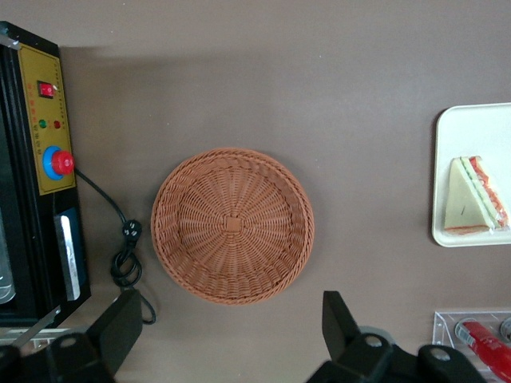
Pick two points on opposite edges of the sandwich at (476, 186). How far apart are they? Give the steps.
Real size ~ 14.1 cm
Edges: (476, 156), (476, 232)
Size in pixels = 232 - 156 = 76 px
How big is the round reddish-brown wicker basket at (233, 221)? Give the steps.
Real size ~ 28.9 cm
Edges: (152, 226), (314, 226)
Size in pixels = 314 - 152 = 162 px
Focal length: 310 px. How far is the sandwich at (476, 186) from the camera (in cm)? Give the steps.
Depth = focal length * real size / size in pixels = 310 * 14.1 / 76 = 57.5 cm
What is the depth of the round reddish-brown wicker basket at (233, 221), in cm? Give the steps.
Depth = focal length * real size / size in pixels = 310 * 28.9 / 162 = 55.3 cm
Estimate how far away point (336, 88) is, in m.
0.557
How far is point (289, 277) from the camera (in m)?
0.569
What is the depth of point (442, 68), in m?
0.546
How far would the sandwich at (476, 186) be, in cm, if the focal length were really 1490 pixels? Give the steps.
Depth = focal length * real size / size in pixels = 1490 * 14.1 / 76 = 276.4 cm
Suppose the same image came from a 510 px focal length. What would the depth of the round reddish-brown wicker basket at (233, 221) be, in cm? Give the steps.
Depth = focal length * real size / size in pixels = 510 * 28.9 / 162 = 91.0 cm
